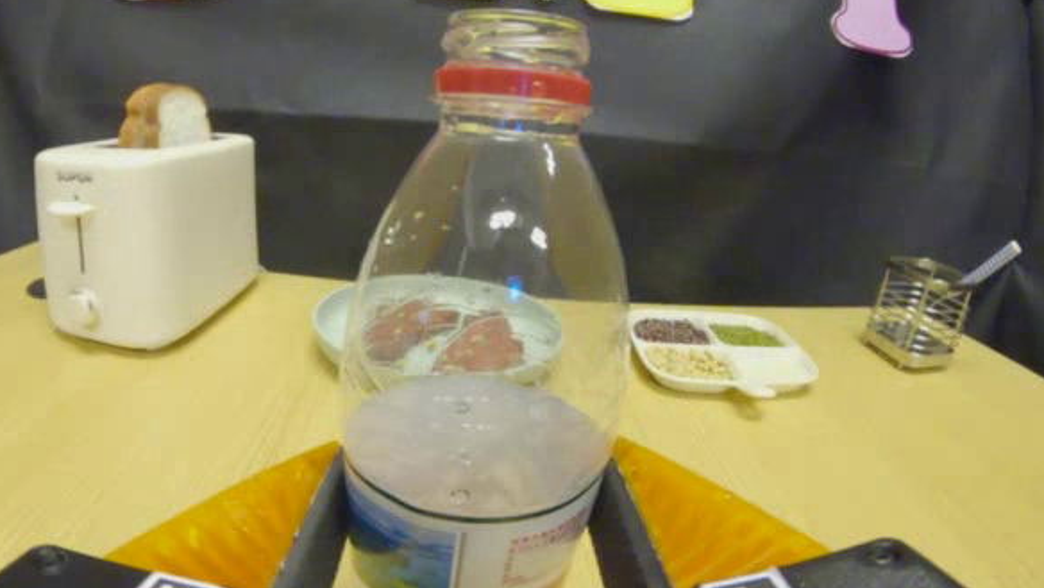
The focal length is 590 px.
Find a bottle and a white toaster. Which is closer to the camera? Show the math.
Bottle: pixel (483, 401), depth ~ 10.0 cm
White toaster: pixel (143, 240), depth ~ 36.2 cm
Compare the depths: 10.0 < 36.2
Closer to the camera: bottle
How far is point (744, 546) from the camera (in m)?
0.084
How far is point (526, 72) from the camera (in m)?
0.103
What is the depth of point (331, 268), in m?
0.664
